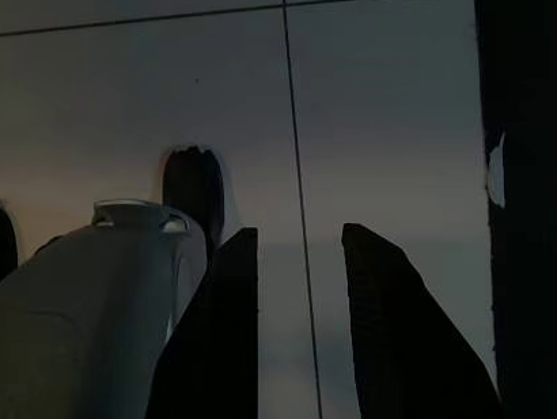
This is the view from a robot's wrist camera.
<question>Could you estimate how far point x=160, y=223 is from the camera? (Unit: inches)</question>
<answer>roughly 12.3 in</answer>
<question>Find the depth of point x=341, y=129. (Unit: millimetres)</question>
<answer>roughly 646 mm</answer>
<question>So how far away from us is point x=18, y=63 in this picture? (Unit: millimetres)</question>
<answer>roughly 612 mm</answer>
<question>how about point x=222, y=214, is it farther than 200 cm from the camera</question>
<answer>nope</answer>
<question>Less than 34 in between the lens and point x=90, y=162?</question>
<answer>yep</answer>
